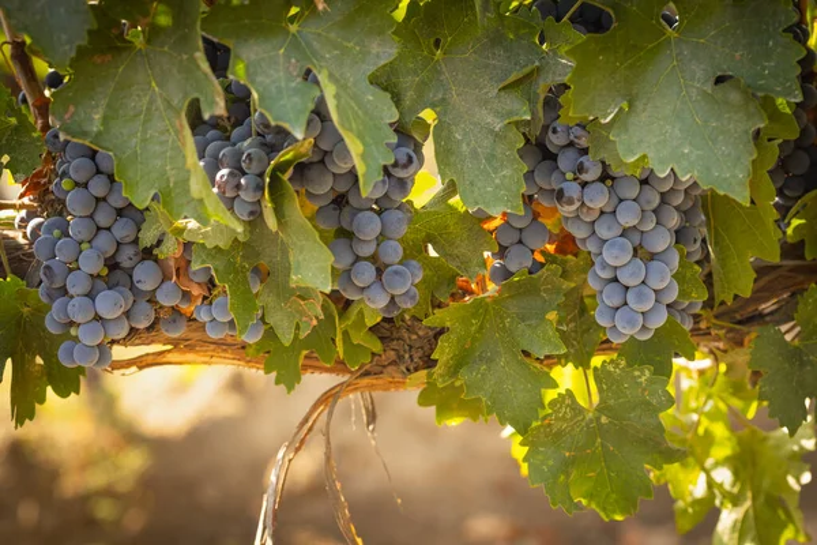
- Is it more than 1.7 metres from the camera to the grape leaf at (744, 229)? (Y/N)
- N
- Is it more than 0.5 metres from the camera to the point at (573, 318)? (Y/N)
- Y
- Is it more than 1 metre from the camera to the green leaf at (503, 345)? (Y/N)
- N
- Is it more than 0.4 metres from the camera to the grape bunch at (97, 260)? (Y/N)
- Y
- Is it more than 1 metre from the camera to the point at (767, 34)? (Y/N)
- N
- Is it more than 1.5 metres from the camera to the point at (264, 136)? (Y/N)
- N
